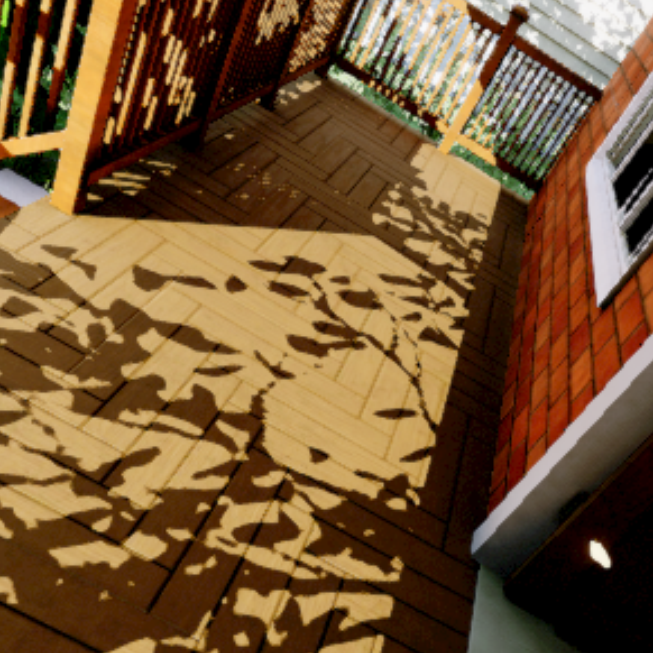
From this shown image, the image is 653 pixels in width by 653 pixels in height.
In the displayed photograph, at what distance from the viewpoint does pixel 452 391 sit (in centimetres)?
310

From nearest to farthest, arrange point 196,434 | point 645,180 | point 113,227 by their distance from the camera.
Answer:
point 196,434 < point 113,227 < point 645,180

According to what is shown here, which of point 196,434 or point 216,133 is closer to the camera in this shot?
point 196,434

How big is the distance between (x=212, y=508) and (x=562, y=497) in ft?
3.45

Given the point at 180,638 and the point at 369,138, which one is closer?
the point at 180,638

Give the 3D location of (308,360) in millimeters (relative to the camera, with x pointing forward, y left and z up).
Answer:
(2808, 61, -146)

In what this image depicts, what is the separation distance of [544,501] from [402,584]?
0.51m

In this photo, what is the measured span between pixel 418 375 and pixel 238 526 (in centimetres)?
131

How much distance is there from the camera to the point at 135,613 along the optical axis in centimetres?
165

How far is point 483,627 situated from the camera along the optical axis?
2.07 meters

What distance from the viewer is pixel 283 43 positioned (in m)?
4.52

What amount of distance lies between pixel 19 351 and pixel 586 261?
232cm

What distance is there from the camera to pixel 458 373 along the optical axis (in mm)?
3246

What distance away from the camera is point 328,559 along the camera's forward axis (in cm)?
203

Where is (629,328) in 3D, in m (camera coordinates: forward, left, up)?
(2.25, -0.97, -0.02)

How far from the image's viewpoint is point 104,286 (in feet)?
8.62

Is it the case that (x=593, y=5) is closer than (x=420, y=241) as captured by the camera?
No

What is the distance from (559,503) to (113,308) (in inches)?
63.6

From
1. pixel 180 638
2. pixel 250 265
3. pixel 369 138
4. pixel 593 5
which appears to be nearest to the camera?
pixel 180 638

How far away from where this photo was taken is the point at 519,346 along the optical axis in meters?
3.50

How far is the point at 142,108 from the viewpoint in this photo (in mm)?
3102

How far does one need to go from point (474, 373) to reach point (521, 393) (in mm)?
358

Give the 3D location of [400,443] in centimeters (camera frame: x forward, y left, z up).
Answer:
(264, -28, -45)
